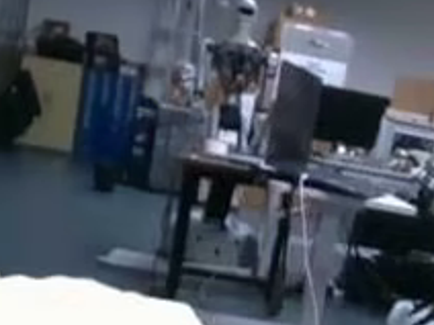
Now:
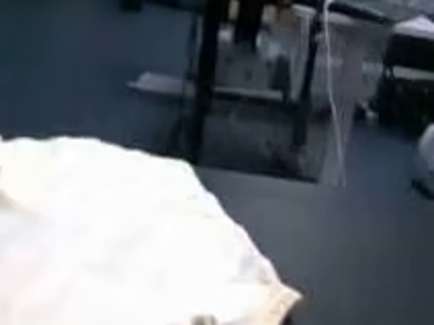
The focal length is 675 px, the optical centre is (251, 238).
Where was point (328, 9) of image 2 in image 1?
[303, 184]
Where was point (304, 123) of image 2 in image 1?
[274, 297]
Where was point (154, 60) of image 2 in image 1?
[124, 237]
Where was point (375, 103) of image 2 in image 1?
[342, 281]
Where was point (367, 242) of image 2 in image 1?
out of view
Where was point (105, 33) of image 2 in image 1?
[78, 211]
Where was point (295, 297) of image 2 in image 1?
out of view
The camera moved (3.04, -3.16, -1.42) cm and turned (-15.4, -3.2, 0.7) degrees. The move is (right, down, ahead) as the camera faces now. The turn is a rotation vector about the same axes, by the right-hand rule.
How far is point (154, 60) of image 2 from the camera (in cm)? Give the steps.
Match in image 1: (124, 237)
Lens distortion: small
Without the rotation = (124, 237) rotated by (15.4, 3.2, -0.7) degrees = (158, 53)
Disparity in y = 53 − 60 = -7 px, too small to triangulate
Depth ≈ 424.9 cm
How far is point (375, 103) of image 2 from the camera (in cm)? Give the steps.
Match in image 1: (342, 281)
Lens distortion: small
Without the rotation = (342, 281) rotated by (15.4, 3.2, -0.7) degrees = (383, 96)
Disparity in x = 383 − 375 = 8 px, too small to triangulate
Depth ≈ 395.2 cm
